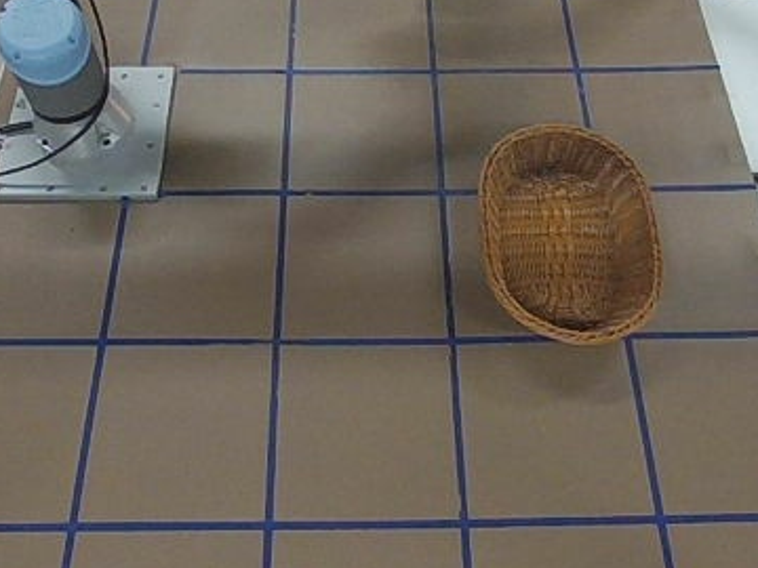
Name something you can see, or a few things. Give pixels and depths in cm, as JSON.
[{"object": "woven wicker basket", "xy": [571, 228], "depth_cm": 112.7}]
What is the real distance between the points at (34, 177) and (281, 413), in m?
0.529
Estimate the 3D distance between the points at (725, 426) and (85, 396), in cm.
83.4
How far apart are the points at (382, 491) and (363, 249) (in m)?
0.341
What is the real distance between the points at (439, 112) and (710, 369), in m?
0.552
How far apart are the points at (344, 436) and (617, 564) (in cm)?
36.0
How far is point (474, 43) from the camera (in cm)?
133.2
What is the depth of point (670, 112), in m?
1.254
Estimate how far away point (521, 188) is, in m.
1.167
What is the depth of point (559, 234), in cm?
112.3
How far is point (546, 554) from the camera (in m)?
0.929
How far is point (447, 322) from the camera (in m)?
1.074
